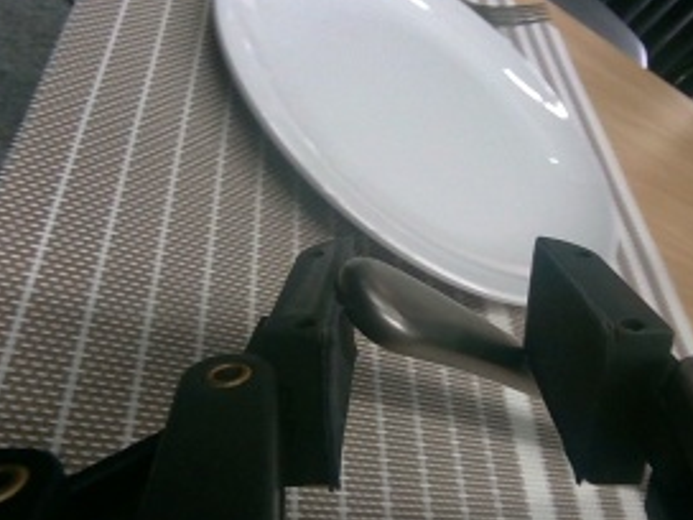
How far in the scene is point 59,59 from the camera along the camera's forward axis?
16.8 centimetres

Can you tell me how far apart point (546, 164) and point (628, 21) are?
7.555 ft

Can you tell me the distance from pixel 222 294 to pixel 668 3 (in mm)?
2580

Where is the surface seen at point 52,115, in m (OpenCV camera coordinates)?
(-0.079, -0.039, 0.156)

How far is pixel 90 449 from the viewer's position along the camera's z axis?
11.6 centimetres

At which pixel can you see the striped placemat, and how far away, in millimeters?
(108, 281), 138 millimeters

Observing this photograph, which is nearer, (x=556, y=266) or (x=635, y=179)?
(x=556, y=266)

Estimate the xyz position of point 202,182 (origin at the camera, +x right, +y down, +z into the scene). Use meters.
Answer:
(-0.042, -0.023, 0.169)

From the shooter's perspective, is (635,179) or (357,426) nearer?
(357,426)

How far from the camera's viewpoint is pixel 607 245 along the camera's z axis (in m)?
0.239

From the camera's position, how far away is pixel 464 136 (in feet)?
0.842

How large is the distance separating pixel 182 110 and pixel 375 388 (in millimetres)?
106

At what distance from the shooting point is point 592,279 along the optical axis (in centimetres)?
8.5

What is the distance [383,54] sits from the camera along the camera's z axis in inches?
10.15

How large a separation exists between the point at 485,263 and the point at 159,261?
0.374 feet

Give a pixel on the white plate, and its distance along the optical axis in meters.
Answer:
(414, 115), 0.244 meters

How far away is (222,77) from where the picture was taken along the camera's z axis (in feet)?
0.655

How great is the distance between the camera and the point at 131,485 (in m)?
0.067

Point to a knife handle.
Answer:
(431, 322)

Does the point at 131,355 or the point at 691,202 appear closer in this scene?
the point at 131,355
